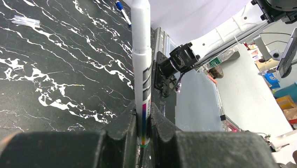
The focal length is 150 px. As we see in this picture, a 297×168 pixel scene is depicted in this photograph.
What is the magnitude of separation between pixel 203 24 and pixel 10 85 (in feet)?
2.465

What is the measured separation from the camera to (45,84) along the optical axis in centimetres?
27.3

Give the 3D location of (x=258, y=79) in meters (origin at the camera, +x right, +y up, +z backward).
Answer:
(1.759, 0.091, -2.332)

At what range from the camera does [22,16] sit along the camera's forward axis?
0.298 meters

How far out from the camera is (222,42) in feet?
1.448

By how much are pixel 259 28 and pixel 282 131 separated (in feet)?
6.105

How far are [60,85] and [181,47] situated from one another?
1.180 feet

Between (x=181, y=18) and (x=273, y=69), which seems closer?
(x=181, y=18)

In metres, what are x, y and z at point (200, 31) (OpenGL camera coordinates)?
(0.275, 0.270, -0.752)

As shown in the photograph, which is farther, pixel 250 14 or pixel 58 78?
pixel 250 14

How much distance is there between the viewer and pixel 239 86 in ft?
8.134

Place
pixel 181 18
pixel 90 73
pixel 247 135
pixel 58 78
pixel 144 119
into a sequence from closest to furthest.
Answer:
pixel 247 135 → pixel 144 119 → pixel 58 78 → pixel 90 73 → pixel 181 18

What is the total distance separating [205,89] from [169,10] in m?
0.455

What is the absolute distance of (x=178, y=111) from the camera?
54.9 centimetres

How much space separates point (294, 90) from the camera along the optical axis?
2053mm

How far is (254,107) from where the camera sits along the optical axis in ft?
7.153

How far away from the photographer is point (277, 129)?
1.885 metres

